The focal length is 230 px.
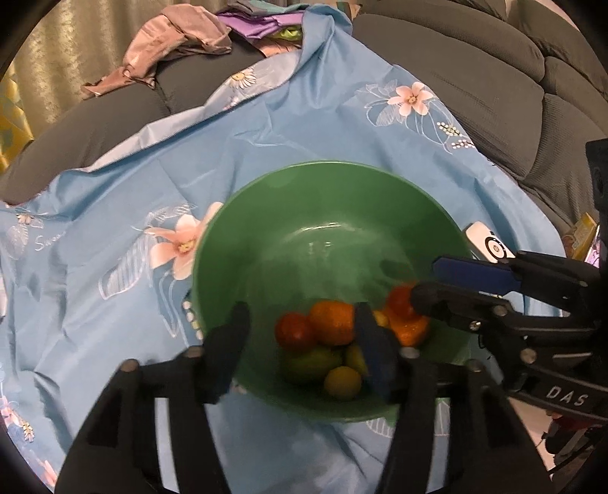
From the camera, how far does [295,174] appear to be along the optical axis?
0.210 m

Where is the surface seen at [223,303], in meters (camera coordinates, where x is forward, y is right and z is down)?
(0.165, -0.061, 0.042)

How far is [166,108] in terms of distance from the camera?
0.376 metres

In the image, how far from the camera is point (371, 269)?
0.738 ft

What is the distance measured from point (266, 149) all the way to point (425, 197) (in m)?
0.275

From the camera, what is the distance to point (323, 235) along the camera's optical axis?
24.3 cm

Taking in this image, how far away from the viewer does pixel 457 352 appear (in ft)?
0.359

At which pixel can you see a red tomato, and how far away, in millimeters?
(295, 331), 153 millimeters

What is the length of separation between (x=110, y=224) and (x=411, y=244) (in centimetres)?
42.4

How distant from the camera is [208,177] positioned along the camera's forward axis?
0.316 metres

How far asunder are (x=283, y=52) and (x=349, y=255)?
0.573 m

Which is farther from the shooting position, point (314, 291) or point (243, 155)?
point (243, 155)

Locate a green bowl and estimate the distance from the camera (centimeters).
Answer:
[331, 167], 21.1 centimeters

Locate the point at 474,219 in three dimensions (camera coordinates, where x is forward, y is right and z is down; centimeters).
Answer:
(28.4, 25.7, -4.3)

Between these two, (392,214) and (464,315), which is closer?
(464,315)

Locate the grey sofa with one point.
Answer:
(494, 95)

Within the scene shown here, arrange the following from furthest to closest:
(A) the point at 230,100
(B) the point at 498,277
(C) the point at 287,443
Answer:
1. (A) the point at 230,100
2. (C) the point at 287,443
3. (B) the point at 498,277

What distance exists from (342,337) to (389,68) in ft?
2.128

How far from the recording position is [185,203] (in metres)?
0.275

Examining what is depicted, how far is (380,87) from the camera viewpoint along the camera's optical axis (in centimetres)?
46.6

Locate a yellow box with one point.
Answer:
[581,232]

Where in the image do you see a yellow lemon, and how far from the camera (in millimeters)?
(342, 382), 136 millimeters
